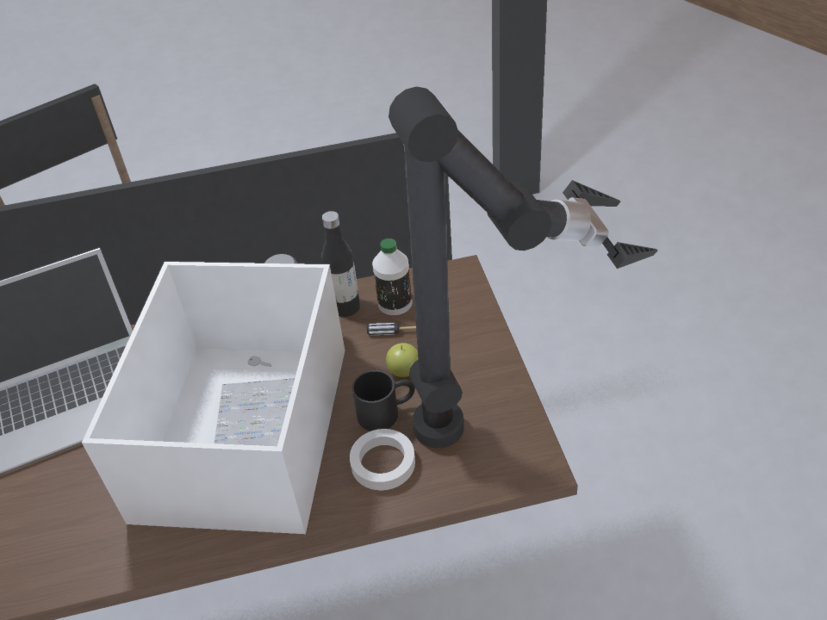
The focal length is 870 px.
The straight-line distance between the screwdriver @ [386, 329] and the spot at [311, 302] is 0.17 meters.
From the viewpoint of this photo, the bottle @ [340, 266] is 1.65 meters away.
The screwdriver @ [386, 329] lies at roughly 1.69 meters from the camera.
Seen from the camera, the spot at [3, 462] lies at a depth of 1.52 meters.
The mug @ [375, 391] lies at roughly 1.56 meters from the camera.
